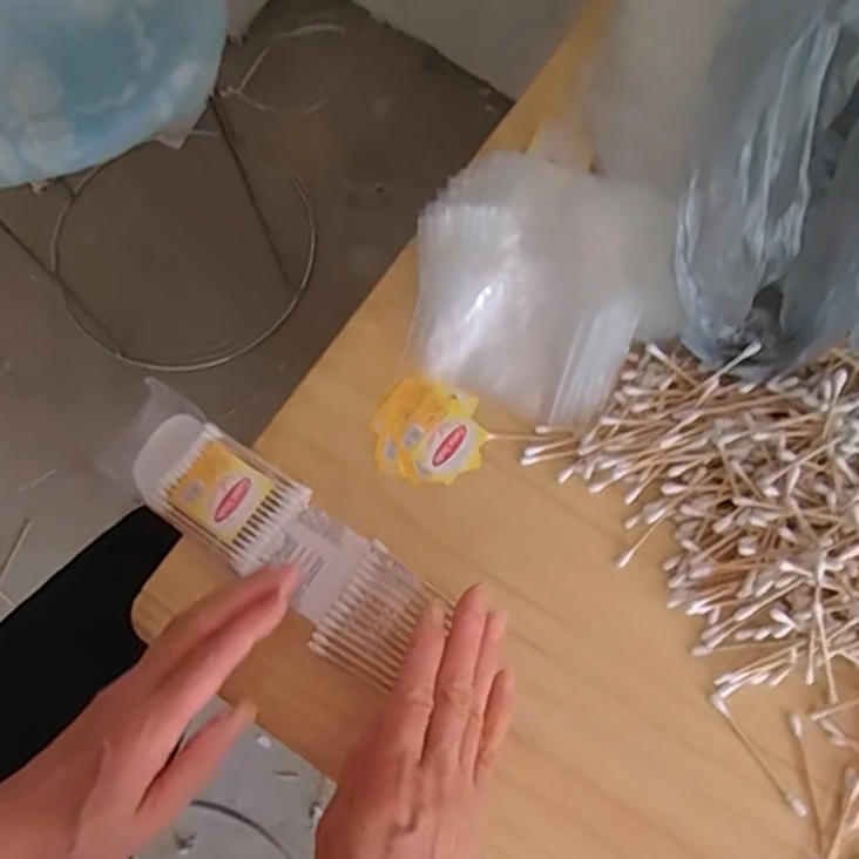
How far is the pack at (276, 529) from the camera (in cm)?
43.1
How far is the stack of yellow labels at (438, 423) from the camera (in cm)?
45.9
